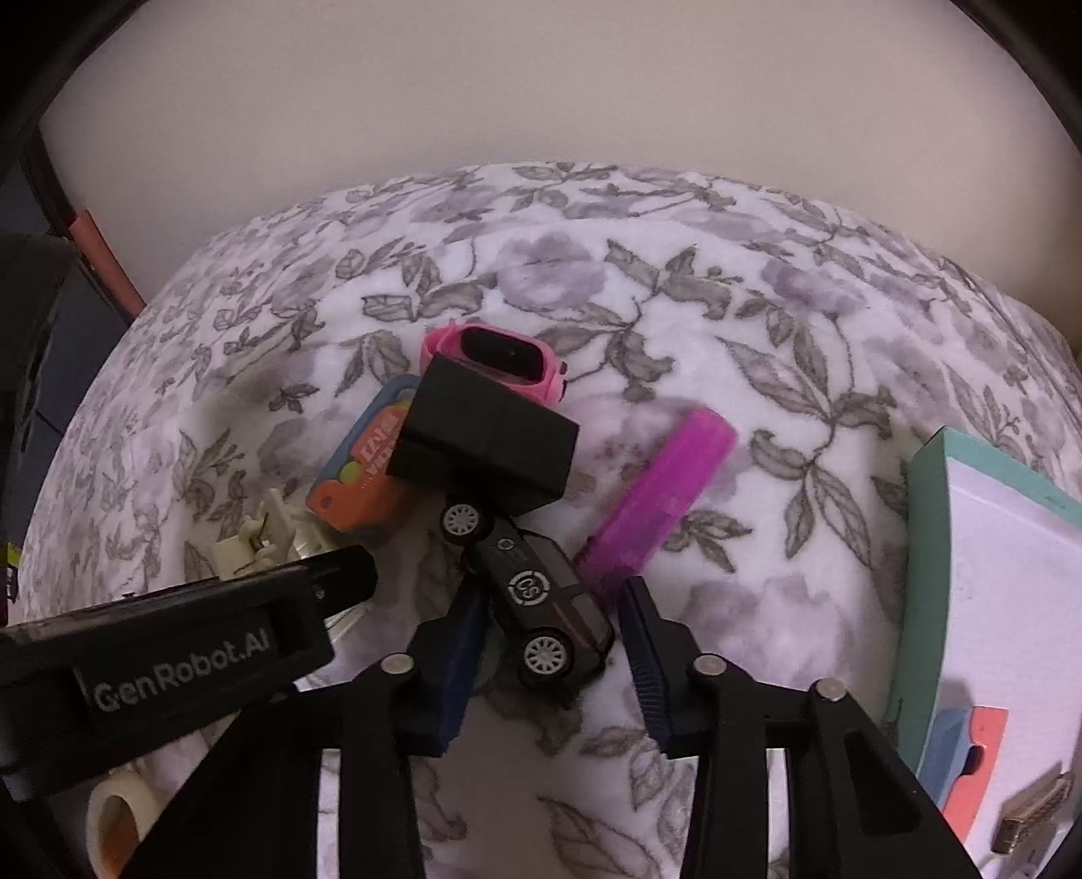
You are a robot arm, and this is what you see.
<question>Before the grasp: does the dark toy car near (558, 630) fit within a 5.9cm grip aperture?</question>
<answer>Yep</answer>
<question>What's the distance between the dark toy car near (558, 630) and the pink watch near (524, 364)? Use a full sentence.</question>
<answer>The Euclidean distance from the dark toy car near (558, 630) to the pink watch near (524, 364) measures 10.8cm.</answer>
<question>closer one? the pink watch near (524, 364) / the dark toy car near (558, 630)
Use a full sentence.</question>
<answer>For the pink watch near (524, 364) versus the dark toy car near (558, 630), closer to the camera is the dark toy car.</answer>
